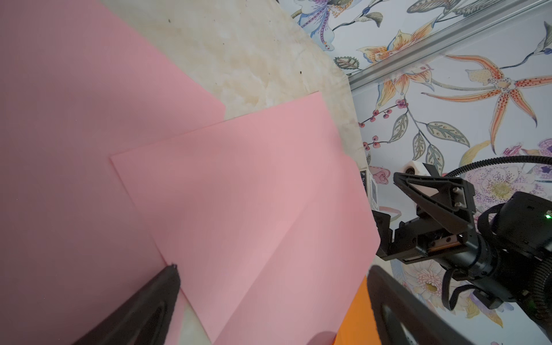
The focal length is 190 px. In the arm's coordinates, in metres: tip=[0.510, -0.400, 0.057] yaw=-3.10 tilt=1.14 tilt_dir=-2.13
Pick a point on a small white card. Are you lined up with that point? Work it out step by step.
Small white card: at (372, 189)
Where the gripper would land, going straight down: (223, 272)
Error right in the picture ≈ 0.325 m
Error up in the picture ≈ 0.118 m
Picture right, in the arm's axes = (cos(yaw), sin(yaw)) = (cos(-3.10), sin(-3.10)) = (-0.999, -0.042)
Picture up, in the arm's axes = (-sin(yaw), cos(yaw)) = (0.042, -0.999)
Move = error right * picture right + error up * picture up = 0.325 * (-0.999, -0.042) + 0.118 * (0.042, -0.999) = (-0.320, -0.132) m
Target = tip + move = (0.510, -0.400) + (-0.320, -0.132) = (0.190, -0.532) m
Distance to move = sqrt((-0.320)^2 + (-0.132)^2) = 0.346 m
Lined up (within 0.02 m)? 0.346 >= 0.02, so no
